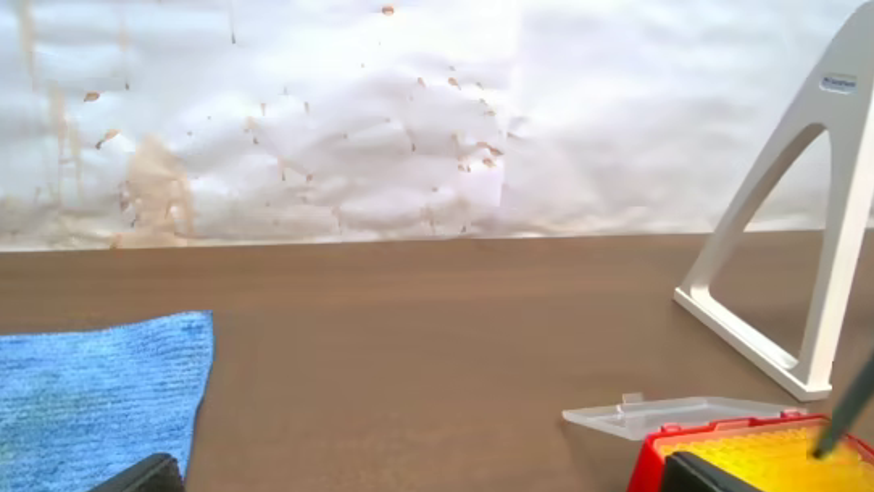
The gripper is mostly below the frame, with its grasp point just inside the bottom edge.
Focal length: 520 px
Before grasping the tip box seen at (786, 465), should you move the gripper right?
yes
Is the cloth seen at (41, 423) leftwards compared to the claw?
yes
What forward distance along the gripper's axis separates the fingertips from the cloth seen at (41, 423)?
6.9 in forward.
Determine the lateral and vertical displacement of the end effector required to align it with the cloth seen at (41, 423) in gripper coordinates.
9.8 in left; 5.9 in down.
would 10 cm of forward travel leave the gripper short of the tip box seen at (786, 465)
yes
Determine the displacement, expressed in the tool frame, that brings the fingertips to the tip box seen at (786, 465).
7.3 in right; 4.9 in down; 5.6 in forward.
